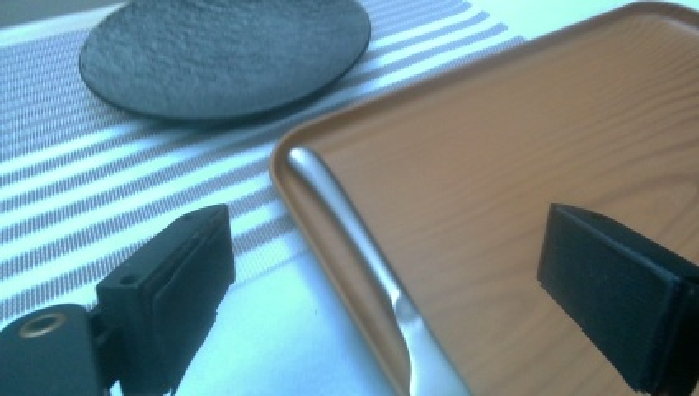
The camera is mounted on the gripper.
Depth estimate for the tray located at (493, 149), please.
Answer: 21.7 centimeters
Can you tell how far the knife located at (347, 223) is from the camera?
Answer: 18.1 centimeters
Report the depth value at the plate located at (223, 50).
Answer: 27.3 centimeters
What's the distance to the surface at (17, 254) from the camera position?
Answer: 17.5 centimeters
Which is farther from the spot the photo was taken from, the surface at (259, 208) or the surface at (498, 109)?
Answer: the surface at (498, 109)
